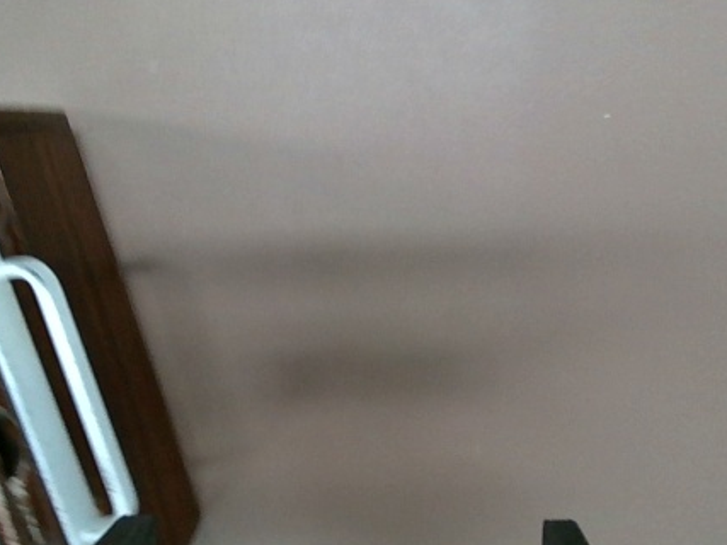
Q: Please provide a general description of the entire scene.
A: A plain, pale greyish-pink surface fills most of the view, with soft, blurry shadows across its middle. At the left edge is a dark brown object resembling wood, with a white, rounded loop-shaped piece in front of it. Small dark tips, probably belonging to the gripper, are visible along the bottom edge.
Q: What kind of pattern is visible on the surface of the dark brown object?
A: A wood-grain pattern
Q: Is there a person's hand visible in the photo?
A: No, there is not.
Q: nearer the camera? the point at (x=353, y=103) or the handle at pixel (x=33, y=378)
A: handle at pixel (x=33, y=378)
